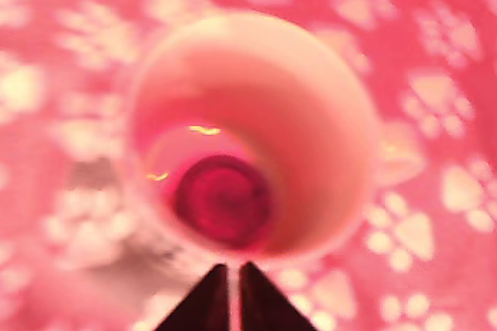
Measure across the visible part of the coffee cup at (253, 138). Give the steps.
True span ≈ 8.1 cm
Edge pixels: (123, 138), (380, 138)
Span in pixels = 380 − 123 = 257 px
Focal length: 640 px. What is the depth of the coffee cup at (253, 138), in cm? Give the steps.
Depth = focal length × true span ÷ span in pixels = 640 × 8.1 ÷ 257 = 20.2 cm
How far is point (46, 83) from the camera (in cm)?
27.0
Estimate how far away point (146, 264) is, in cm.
25.3
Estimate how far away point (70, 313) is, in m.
0.241
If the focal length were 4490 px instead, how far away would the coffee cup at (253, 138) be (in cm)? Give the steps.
Depth = focal length × true span ÷ span in pixels = 4490 × 8.1 ÷ 257 = 141.5 cm
